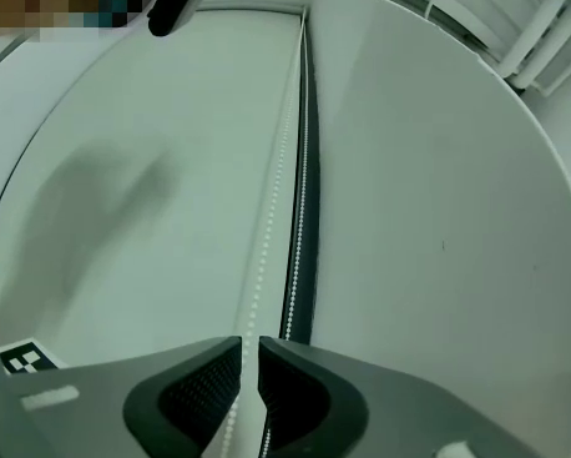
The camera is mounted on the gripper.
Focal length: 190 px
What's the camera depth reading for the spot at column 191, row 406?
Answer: Approximately 4.8 centimetres.
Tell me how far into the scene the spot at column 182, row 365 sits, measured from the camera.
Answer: I'd say 5.6 centimetres.
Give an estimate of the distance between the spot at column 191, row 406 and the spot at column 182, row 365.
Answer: Around 1.7 centimetres.
